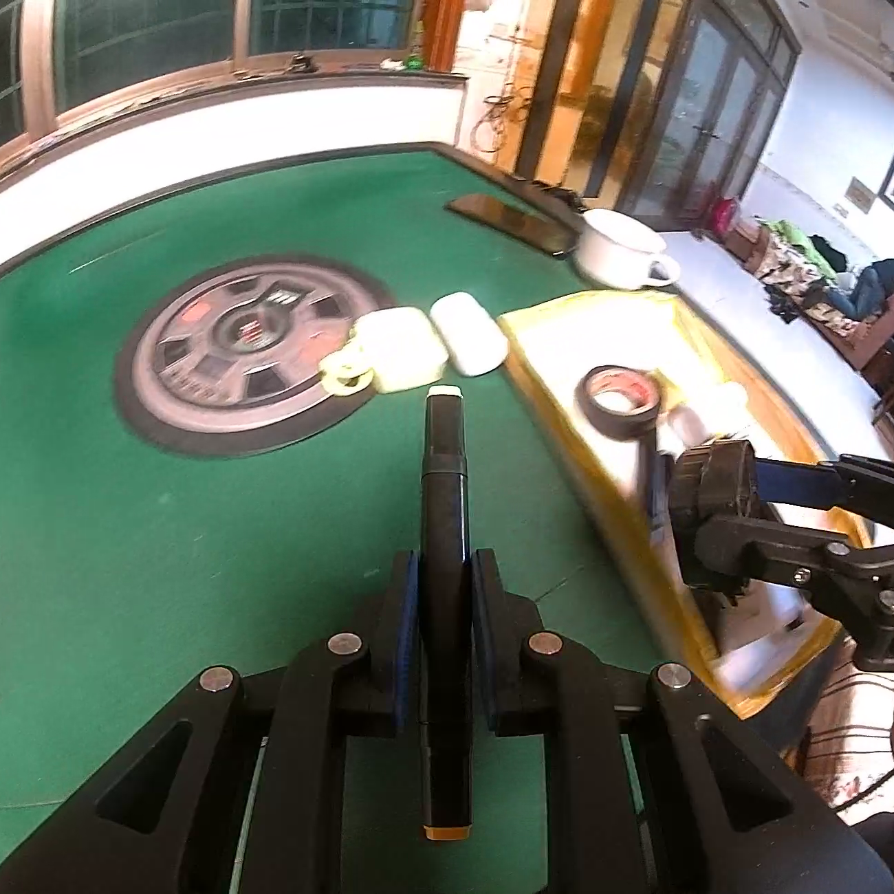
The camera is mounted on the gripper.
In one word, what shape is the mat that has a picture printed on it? Round
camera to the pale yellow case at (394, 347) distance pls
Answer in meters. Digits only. 0.261
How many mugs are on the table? Just one
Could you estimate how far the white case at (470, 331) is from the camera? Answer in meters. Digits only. 0.271
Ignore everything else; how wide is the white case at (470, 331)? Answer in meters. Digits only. 0.037
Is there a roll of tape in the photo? Yes, there is
